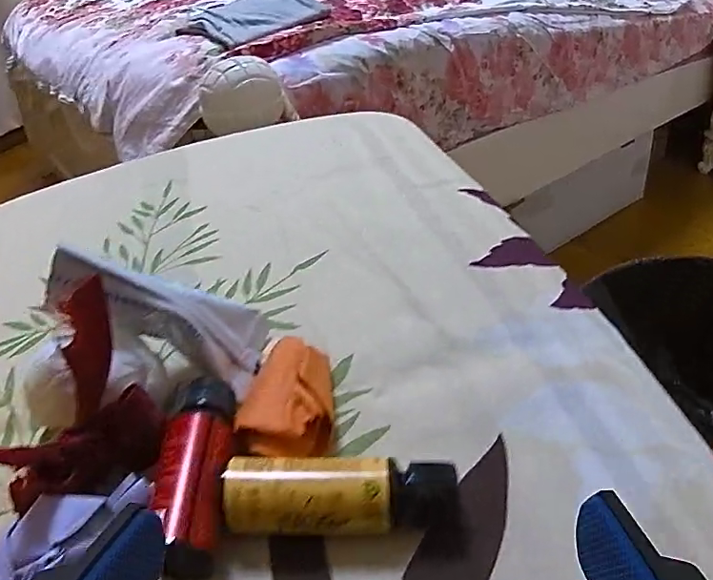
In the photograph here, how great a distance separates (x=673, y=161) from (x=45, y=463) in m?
2.023

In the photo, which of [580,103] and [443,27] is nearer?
[443,27]

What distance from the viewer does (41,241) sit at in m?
0.336

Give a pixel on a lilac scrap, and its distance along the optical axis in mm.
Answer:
(47, 540), 147 mm

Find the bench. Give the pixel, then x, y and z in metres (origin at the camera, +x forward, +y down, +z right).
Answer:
[361, 244], at (0.297, -0.023, 0.003)

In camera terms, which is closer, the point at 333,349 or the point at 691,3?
the point at 333,349

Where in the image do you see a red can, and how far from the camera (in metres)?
(192, 473), 0.165 metres

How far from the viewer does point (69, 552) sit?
14.7cm

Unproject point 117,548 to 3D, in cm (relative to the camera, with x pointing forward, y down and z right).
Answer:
(9.0, 4.5, -4.3)

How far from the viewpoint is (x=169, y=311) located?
0.201 meters

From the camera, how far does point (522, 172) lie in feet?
3.496

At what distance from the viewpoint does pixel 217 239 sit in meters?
0.311

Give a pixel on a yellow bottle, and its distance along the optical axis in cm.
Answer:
(309,497), 15.8 cm

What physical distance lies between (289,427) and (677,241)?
1.489 meters

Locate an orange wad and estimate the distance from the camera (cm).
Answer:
[290, 402], 19.4 cm

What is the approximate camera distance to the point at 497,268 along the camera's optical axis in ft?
0.908

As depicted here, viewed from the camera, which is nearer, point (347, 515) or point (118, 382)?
point (347, 515)

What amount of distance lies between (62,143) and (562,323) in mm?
1721

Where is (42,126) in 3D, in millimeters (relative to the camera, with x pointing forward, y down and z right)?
(1722, -574, -1052)

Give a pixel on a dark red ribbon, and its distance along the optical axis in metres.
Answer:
[94,435], 0.171 metres

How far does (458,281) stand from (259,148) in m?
0.207

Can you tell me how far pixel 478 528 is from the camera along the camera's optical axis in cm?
16.9

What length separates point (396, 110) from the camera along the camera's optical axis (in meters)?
0.785
